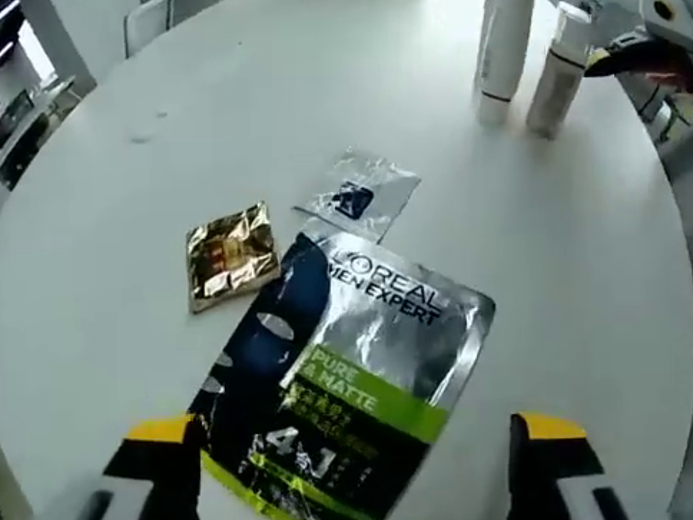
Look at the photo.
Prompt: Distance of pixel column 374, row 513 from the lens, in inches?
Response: About 4.2 in

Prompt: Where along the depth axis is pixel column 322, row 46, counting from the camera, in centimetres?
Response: About 32.7 cm

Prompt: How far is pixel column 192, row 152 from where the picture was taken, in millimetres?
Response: About 245 mm

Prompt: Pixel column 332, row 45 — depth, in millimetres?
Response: About 326 mm

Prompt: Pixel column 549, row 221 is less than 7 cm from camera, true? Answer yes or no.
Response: No

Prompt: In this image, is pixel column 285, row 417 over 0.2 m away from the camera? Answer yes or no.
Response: No

